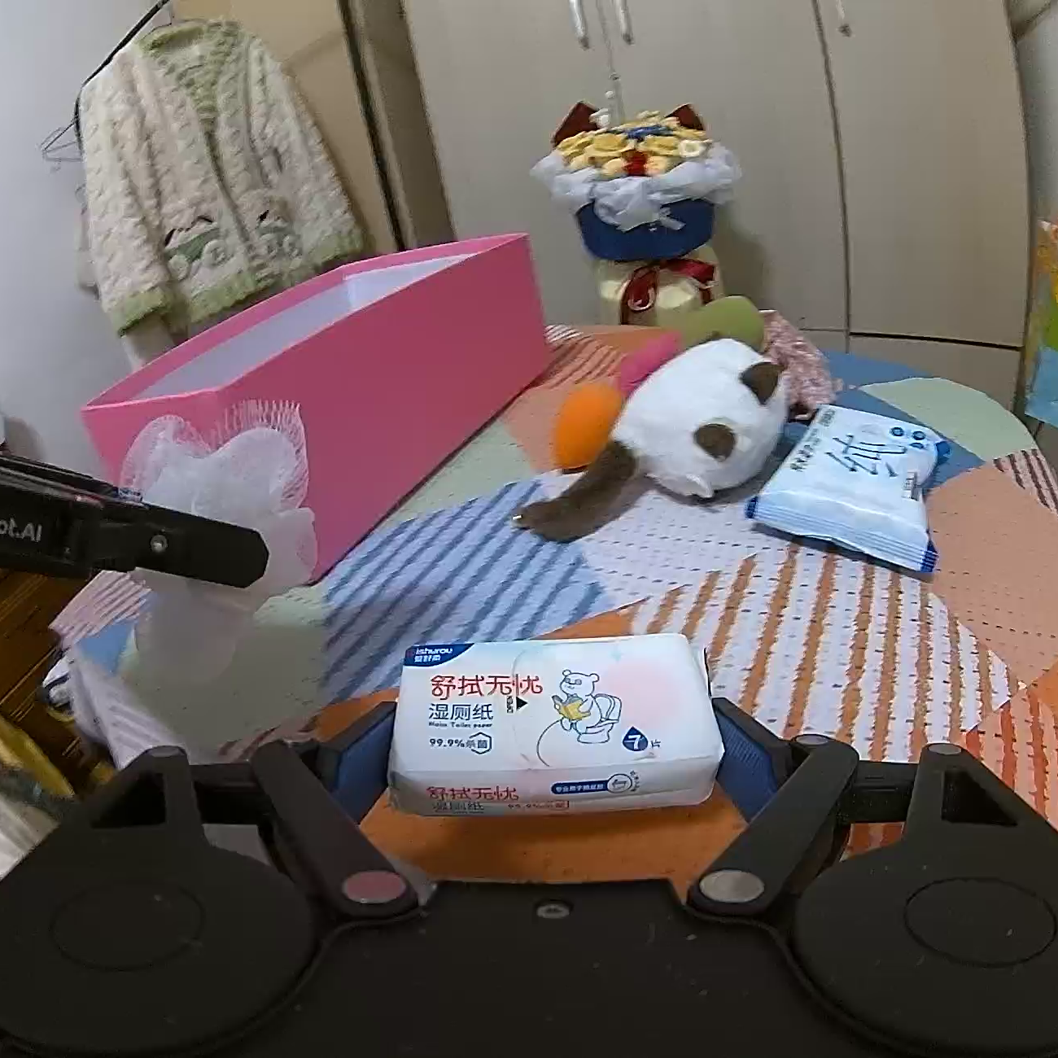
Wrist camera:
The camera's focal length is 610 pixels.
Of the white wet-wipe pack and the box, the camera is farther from the box.
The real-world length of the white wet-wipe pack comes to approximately seven centimetres.
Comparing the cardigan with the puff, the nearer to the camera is the puff.
